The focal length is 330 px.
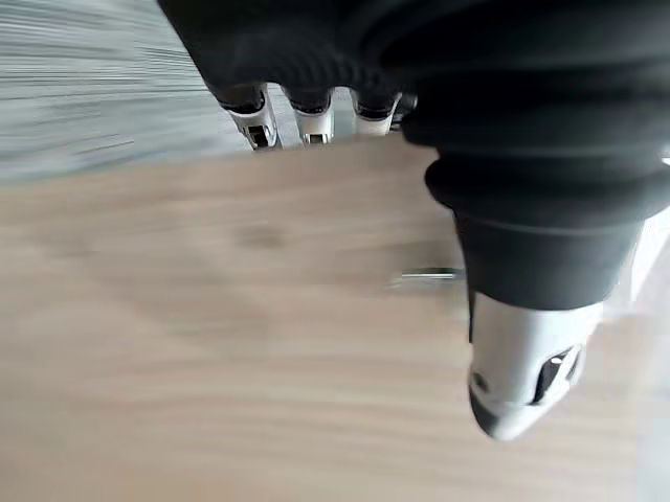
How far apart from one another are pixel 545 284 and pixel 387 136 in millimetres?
81

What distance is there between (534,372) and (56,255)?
0.682 ft

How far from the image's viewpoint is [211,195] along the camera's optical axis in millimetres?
138

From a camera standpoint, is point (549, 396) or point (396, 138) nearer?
point (549, 396)

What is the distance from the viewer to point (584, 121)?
0.149 ft

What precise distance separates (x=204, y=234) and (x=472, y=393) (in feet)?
0.390

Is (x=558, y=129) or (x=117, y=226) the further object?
(x=117, y=226)

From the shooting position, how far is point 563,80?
0.044m

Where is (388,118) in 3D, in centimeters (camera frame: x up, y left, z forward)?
(6.1, -1.8, 13.3)

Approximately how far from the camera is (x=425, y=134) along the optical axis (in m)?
0.062

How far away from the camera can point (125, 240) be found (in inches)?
5.99

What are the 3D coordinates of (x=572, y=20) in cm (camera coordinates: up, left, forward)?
(3.0, -2.8, 4.0)

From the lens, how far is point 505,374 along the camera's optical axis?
0.078 metres

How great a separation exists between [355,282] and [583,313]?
7.9cm

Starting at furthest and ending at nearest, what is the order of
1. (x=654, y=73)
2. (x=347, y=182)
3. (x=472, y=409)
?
(x=347, y=182)
(x=472, y=409)
(x=654, y=73)

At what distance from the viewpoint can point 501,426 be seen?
0.090 m

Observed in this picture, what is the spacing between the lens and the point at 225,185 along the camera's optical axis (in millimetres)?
136

